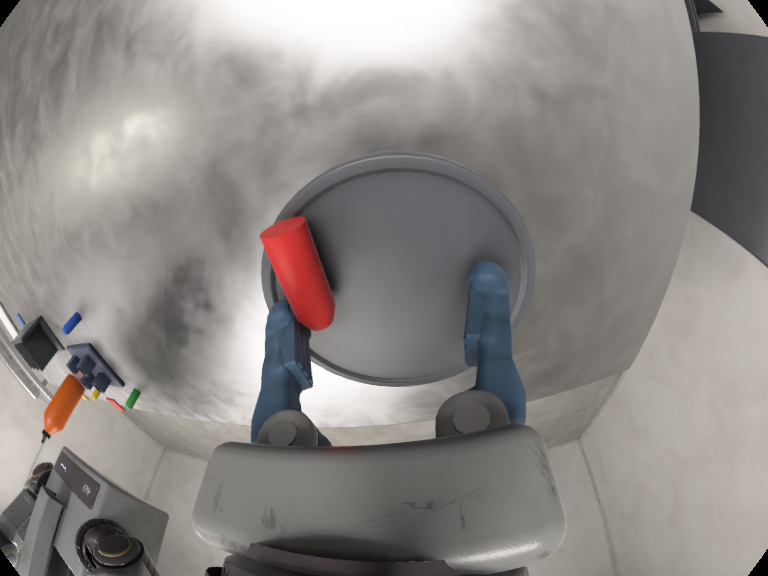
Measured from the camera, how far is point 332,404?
0.33m

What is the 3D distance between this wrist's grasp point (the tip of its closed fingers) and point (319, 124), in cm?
12.3

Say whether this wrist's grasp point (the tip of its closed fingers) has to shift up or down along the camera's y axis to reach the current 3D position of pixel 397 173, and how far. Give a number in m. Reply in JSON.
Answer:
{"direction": "up", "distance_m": 0.046}

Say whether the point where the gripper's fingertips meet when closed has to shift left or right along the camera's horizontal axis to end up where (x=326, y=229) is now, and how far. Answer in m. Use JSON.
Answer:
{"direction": "left", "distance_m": 0.022}

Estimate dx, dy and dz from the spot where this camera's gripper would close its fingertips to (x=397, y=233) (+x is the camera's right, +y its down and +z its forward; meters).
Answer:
(0.006, -0.026, -0.016)

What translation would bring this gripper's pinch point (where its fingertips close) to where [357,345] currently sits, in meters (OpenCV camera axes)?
(-0.013, 0.024, 0.019)

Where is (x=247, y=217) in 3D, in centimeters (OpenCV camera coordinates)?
(-10.5, -5.4, 19.3)

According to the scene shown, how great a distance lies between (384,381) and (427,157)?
0.12 metres

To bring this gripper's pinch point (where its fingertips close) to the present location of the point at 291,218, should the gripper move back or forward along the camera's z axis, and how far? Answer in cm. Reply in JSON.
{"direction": "back", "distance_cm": 2.2}

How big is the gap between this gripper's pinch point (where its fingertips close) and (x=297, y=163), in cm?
11.8

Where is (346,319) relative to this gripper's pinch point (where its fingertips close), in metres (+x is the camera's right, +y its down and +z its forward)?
(-0.018, 0.010, 0.009)

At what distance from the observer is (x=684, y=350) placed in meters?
1.00

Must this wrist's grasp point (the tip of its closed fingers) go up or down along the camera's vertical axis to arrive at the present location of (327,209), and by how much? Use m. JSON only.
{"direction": "up", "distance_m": 0.035}

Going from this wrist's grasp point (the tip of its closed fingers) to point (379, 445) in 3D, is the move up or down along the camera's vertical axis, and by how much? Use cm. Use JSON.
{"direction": "down", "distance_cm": 2.4}

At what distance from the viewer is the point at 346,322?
133 mm

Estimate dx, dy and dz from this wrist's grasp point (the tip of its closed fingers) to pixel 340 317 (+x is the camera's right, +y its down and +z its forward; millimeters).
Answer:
(-20, 9, 9)

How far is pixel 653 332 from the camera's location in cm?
133.6

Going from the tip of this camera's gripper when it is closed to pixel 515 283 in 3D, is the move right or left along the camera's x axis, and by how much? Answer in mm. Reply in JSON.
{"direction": "right", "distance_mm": 61}

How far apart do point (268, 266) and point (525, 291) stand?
0.383ft

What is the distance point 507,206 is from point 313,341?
112 mm
